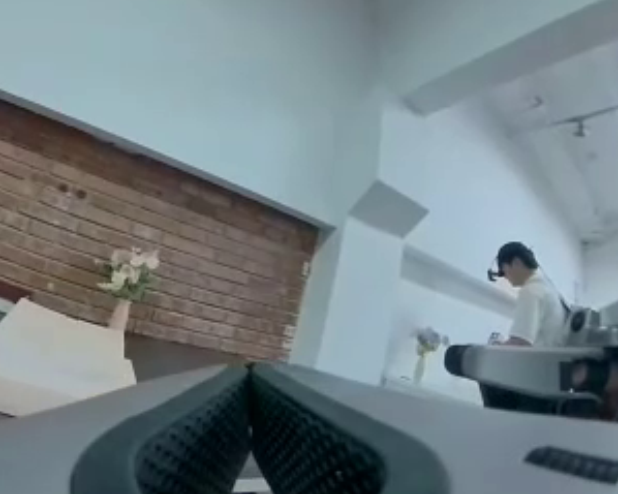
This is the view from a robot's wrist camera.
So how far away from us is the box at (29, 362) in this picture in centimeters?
39 cm
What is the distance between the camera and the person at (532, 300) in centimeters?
148 cm
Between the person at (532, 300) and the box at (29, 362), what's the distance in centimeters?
194 cm
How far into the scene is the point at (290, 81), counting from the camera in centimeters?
139 cm
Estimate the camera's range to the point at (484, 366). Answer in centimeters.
20 cm
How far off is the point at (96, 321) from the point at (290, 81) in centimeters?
137 cm
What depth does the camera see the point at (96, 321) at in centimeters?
99 cm
